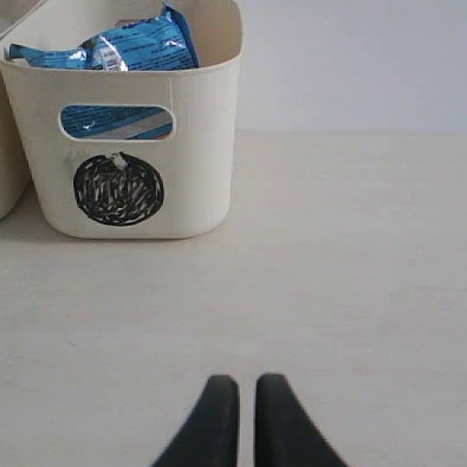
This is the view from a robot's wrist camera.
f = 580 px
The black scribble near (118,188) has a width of 6.6 cm.
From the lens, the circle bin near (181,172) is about 43.6 cm away.
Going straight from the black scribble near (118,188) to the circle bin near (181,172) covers 4.9 cm.
